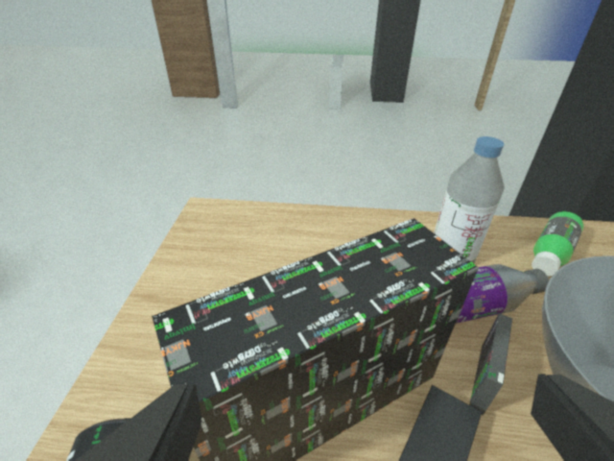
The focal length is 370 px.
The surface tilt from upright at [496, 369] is 90 degrees.
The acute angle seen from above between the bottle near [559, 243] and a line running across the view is 49 degrees.
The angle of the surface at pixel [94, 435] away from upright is 71 degrees.
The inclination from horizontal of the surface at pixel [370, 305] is 0 degrees.
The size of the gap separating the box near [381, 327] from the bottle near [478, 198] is 14.1cm.
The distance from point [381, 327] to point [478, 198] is 25.9cm.
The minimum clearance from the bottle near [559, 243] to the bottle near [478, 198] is 6.7cm.
